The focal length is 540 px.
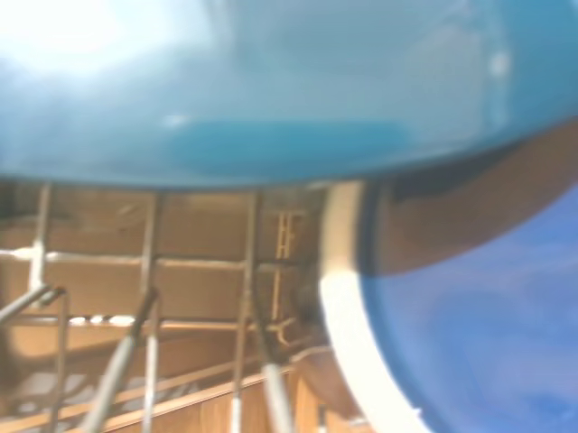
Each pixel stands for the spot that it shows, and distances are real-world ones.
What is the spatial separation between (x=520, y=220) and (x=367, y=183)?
0.028 meters

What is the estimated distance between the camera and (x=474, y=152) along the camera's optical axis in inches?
2.57

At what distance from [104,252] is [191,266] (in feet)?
0.092

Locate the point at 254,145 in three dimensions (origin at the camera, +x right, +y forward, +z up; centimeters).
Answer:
(-0.5, 5.8, 0.8)

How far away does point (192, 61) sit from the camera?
0.057 metres

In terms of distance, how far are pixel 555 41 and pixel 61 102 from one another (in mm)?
57

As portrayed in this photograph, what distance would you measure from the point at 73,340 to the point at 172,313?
37 mm

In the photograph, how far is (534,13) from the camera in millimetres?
66

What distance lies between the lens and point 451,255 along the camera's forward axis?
3.55 inches

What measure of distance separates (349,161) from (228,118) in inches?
0.56

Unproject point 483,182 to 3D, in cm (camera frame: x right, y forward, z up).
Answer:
(3.1, 9.1, 0.6)

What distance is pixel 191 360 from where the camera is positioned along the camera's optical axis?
0.199 m

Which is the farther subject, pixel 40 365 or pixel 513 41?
pixel 40 365

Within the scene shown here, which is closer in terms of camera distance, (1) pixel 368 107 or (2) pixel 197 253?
(1) pixel 368 107

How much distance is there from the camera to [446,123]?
0.063 m

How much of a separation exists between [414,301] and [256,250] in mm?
102

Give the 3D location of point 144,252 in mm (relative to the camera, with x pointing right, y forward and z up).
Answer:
(-49, 175, -11)

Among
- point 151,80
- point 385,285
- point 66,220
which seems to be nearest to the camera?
point 151,80

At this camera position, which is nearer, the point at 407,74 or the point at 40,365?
the point at 407,74

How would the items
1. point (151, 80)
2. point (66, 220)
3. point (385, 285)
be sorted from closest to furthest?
1. point (151, 80)
2. point (385, 285)
3. point (66, 220)

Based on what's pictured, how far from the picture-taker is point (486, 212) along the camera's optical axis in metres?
0.091

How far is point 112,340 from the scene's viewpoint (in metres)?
0.199

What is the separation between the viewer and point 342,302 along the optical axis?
0.273 ft
